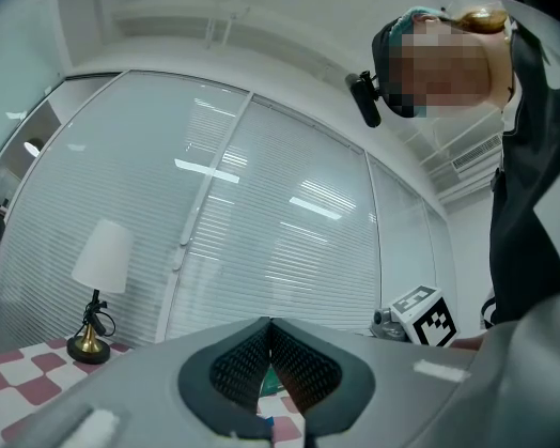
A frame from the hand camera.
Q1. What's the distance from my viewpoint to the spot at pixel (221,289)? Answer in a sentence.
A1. It's about 546 millimeters away.

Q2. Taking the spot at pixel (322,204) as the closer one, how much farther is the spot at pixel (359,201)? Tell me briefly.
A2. 163 millimeters.

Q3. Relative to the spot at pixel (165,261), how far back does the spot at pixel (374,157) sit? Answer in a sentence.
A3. It's 876 millimeters deeper.

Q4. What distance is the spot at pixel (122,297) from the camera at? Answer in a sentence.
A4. The spot at pixel (122,297) sits about 389 millimeters away.

